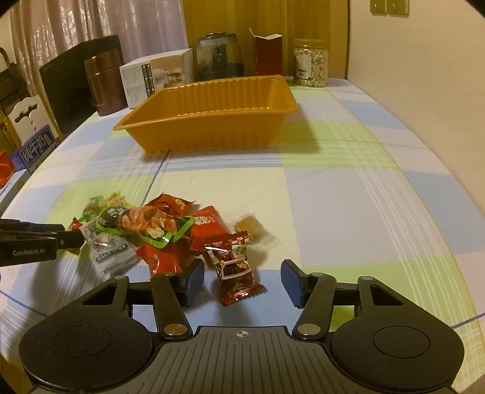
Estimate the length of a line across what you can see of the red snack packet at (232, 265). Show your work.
True size ~ 5.1 cm
Opposite edges: (223, 235), (243, 297)
Apparent size = sqrt((243 - 223)**2 + (297 - 235)**2) = 65 px
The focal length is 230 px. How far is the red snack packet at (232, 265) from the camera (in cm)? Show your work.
Distance = focal length * true size / apparent size = 230 * 5.1 / 65 = 18.0 cm
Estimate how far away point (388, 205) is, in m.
0.222
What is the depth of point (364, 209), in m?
0.223
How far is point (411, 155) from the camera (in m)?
0.291
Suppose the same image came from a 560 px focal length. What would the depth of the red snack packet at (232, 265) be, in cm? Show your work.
Distance = focal length * true size / apparent size = 560 * 5.1 / 65 = 43.9 cm
